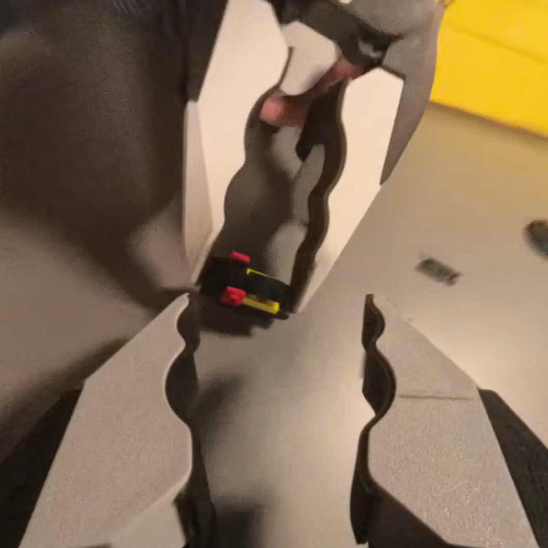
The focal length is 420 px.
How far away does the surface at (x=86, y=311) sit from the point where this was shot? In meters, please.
Maybe 0.166 meters.
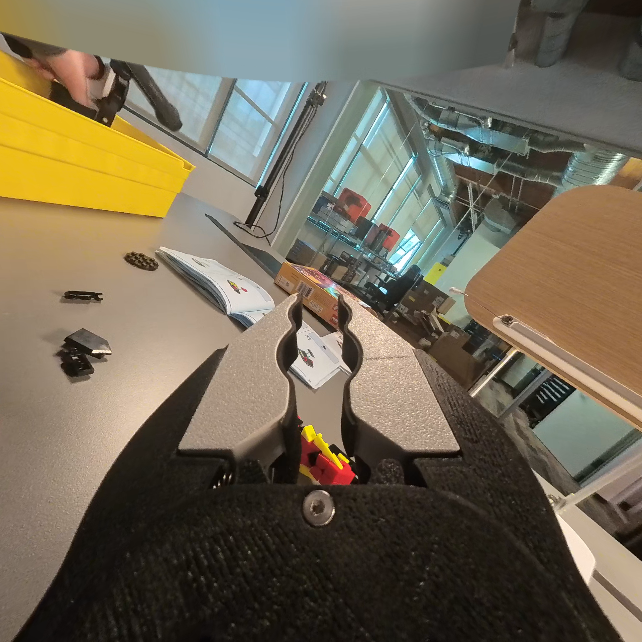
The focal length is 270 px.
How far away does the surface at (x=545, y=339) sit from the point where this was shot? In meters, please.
Maybe 0.297 meters.
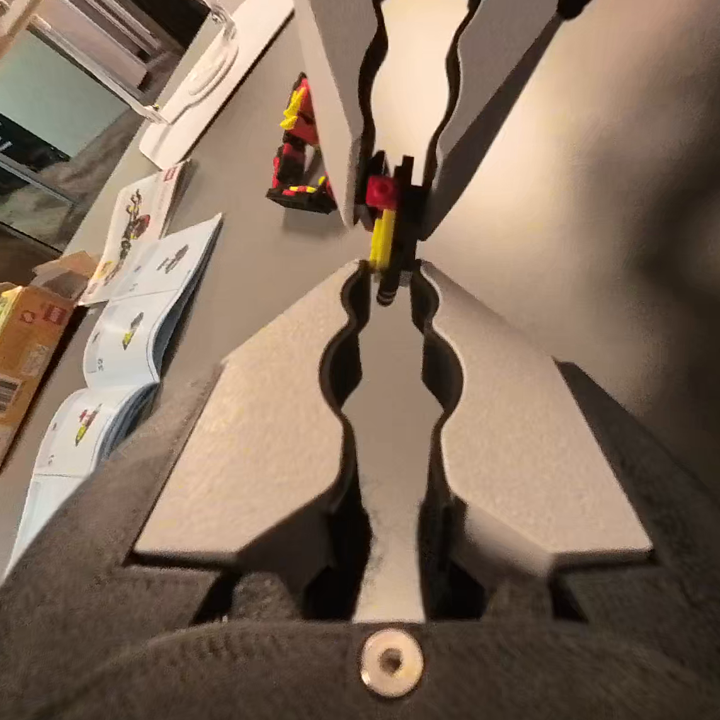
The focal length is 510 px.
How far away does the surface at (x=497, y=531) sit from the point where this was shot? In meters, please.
Maybe 0.068 meters.
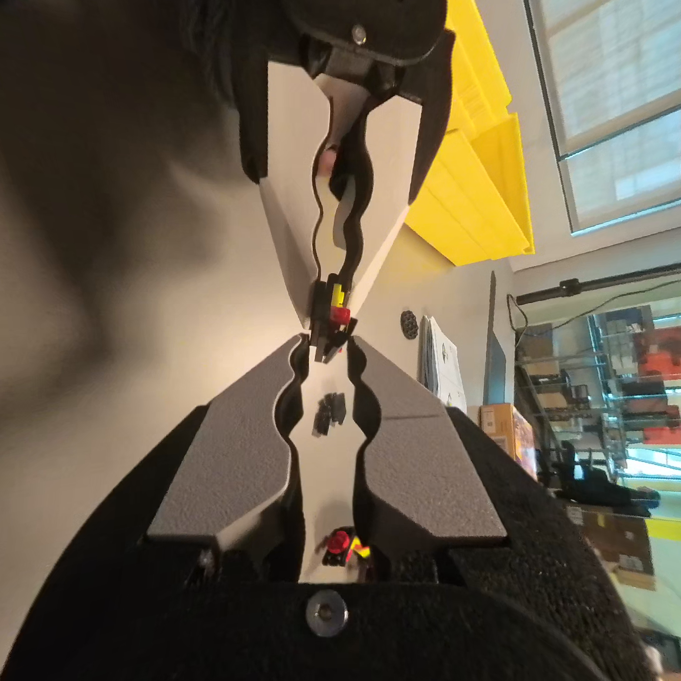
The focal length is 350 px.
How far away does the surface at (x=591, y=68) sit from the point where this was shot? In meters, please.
Maybe 2.376 meters.
